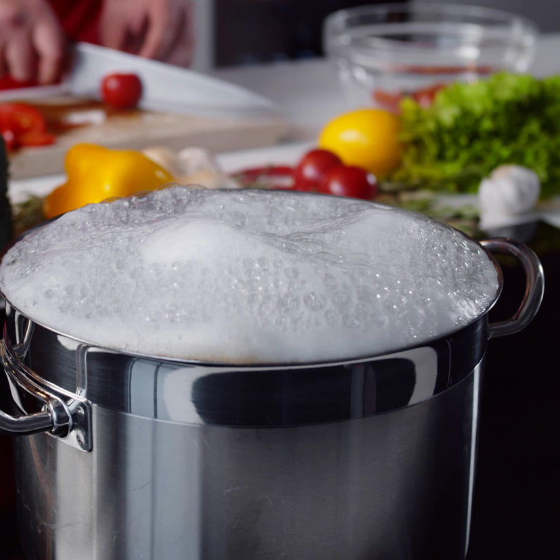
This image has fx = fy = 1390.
### Width across the yellow lemon, please. Measure in inches.
Around 2.0 in

### Width across the chef's knife, please. Measure in inches.
Around 1.8 in

### Based on this photo, what's the distance between the yellow lemon at (364, 139) and the yellow bell pepper at (102, 177) (inches)?
Around 11.4 in

### how long is the yellow bell pepper at (102, 177)
Measure in inches.
Around 3.5 in

### Camera distance of the yellow lemon (inches)?
Around 47.1 in

### I'd like the distance from the camera to the yellow bell pepper at (102, 177). Measure in inches.
Around 39.9 in

